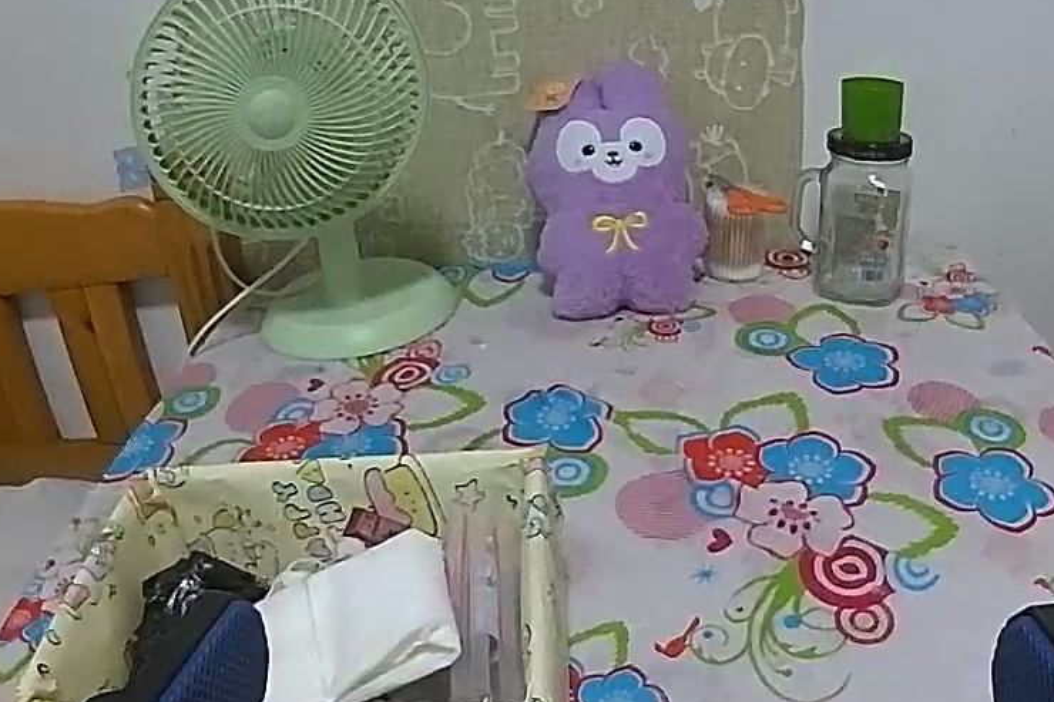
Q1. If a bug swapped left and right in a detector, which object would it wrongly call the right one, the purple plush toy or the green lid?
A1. the purple plush toy

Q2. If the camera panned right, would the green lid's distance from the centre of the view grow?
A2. no

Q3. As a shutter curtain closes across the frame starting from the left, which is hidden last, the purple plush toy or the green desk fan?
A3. the purple plush toy

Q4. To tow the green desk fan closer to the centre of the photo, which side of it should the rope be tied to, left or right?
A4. right

